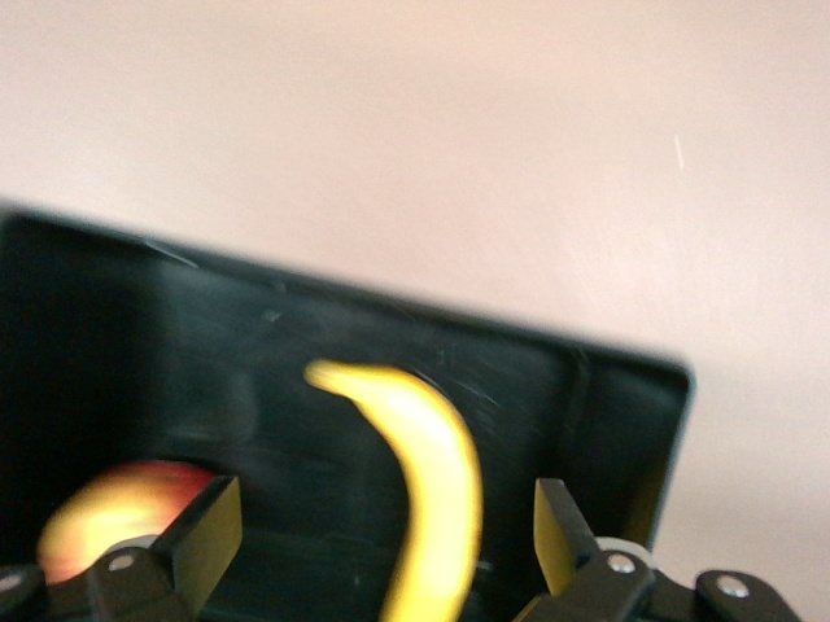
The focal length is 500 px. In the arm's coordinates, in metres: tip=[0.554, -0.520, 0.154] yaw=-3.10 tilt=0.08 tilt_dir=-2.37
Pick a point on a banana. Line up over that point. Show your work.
Banana: at (428, 434)
Going straight down, the gripper lands at: (389, 410)
Gap right in the picture: about 0.023 m
Gap up in the picture: about -0.014 m
Picture right, in the arm's axes = (cos(yaw), sin(yaw)) = (cos(-3.10), sin(-3.10)) = (-0.999, -0.042)
Picture up, in the arm's axes = (-sin(yaw), cos(yaw)) = (0.042, -0.999)
Move = gap right * picture right + gap up * picture up = 0.023 * (-0.999, -0.042) + (-0.014) * (0.042, -0.999) = (-0.024, 0.013) m
Target = tip + move = (0.554, -0.520) + (-0.024, 0.013) = (0.530, -0.507) m
Length of the move = sqrt((-0.024)^2 + 0.013^2) = 0.027 m
Lined up to begin with (within 0.02 m)? 0.027 >= 0.02, so no
